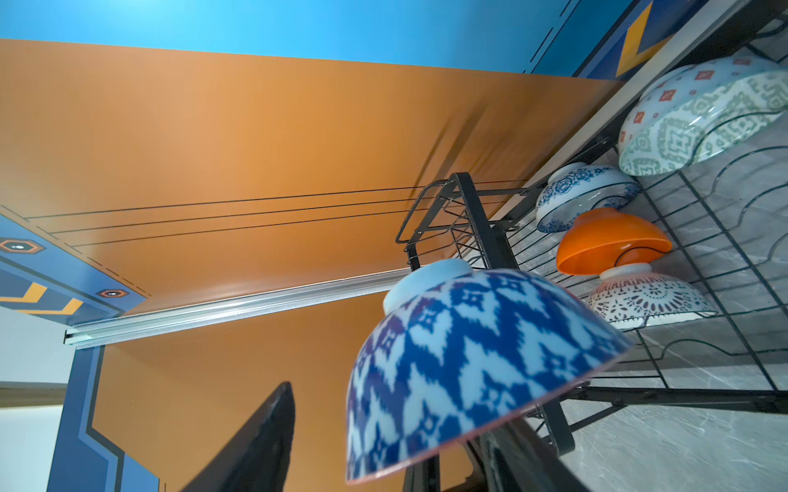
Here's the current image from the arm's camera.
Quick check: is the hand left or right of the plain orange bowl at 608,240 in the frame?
left
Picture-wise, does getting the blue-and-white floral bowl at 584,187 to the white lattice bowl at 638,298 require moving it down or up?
down
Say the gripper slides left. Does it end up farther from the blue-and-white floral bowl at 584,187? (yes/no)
yes
